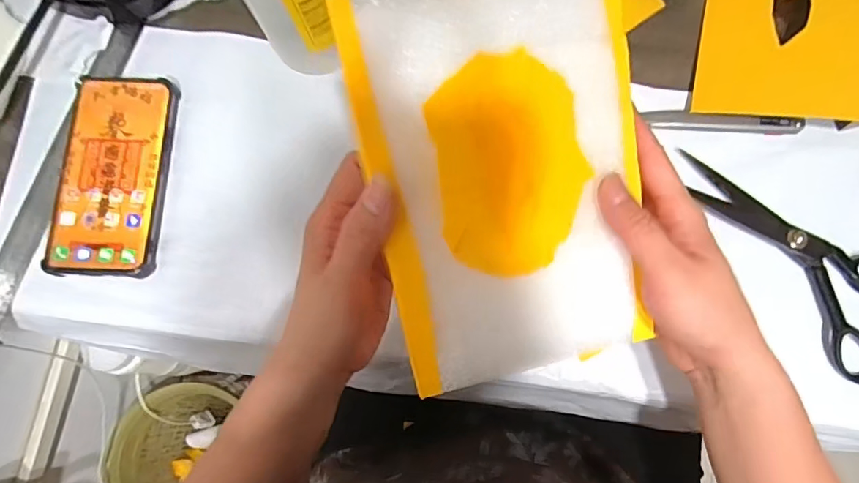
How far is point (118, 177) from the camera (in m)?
0.376
